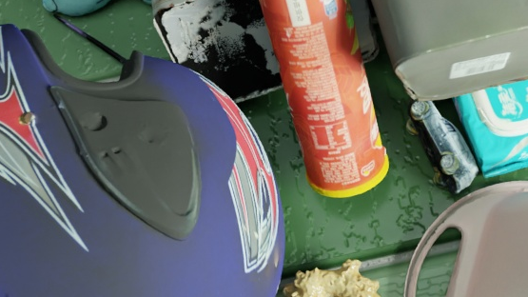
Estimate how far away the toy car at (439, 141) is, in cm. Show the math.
Endpoints: (415, 100), (463, 191)
Actual size ≈ 8.7 cm
Size in pixels = √((463 - 415)² + (191 - 100)²) = 103 px
Focal length ≈ 870 px
Depth = focal length · actual size / size in pixels = 870 · 8.7 / 103 = 73.5 cm
